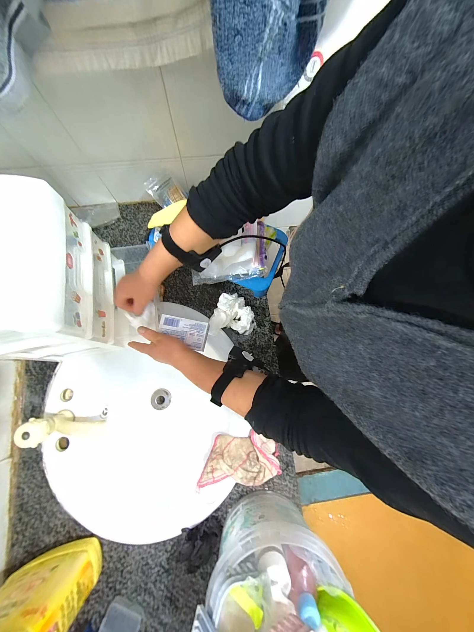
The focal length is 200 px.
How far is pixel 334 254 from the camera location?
20.4cm

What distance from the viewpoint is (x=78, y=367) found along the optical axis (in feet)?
1.596

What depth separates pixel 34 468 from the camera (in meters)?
0.434

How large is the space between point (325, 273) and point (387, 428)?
5.94 inches

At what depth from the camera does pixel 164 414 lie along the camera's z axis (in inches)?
22.70

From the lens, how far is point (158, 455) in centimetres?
52.5

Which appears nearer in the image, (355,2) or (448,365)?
(448,365)

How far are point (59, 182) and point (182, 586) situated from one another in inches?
35.93

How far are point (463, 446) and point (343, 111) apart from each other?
0.236 meters

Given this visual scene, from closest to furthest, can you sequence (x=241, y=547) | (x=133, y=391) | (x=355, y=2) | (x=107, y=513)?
(x=355, y=2)
(x=241, y=547)
(x=107, y=513)
(x=133, y=391)

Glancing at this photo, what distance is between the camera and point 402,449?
146 mm

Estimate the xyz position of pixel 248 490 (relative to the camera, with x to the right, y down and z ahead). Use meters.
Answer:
(0.024, 0.380, 0.444)

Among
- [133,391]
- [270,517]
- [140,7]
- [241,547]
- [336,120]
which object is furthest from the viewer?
[133,391]

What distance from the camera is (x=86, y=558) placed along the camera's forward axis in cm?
35.9

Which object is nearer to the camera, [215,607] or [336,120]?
[336,120]

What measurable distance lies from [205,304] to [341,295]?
1.281 feet

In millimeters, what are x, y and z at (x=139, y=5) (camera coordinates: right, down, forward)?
(-95, -303, 199)

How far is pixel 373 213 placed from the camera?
0.523 feet

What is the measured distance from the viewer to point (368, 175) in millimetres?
148

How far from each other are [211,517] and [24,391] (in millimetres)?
504

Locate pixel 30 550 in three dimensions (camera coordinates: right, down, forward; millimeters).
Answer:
(-406, 461, 403)

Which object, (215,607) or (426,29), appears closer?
(426,29)

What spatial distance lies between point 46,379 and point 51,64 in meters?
0.545
